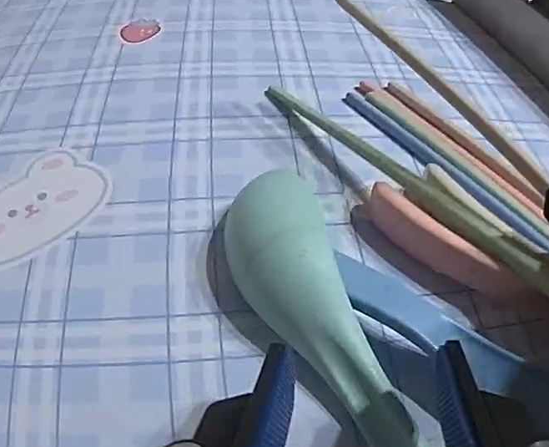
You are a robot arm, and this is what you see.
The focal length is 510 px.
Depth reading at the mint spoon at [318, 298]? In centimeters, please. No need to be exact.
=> roughly 15 cm
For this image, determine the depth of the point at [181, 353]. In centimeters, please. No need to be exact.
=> roughly 15 cm
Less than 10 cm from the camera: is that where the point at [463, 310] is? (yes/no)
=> no
